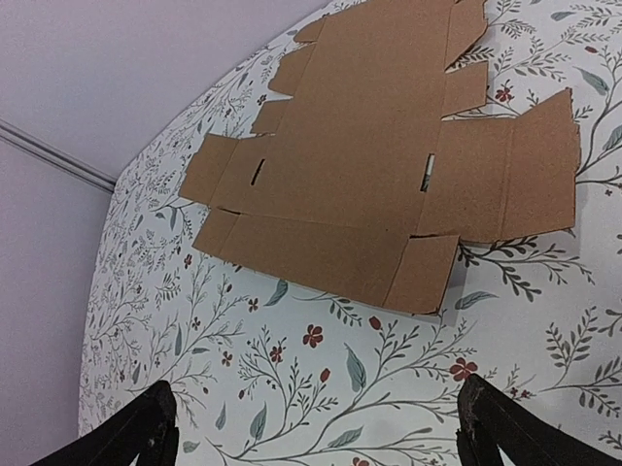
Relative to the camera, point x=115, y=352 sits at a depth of 41.1 cm.
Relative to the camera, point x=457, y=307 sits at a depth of 17.1 cm.
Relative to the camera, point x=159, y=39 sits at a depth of 42.2 cm.
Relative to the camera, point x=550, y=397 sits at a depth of 12.1 cm.
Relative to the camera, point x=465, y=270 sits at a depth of 17.6 cm.
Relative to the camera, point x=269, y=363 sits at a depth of 23.6 cm.
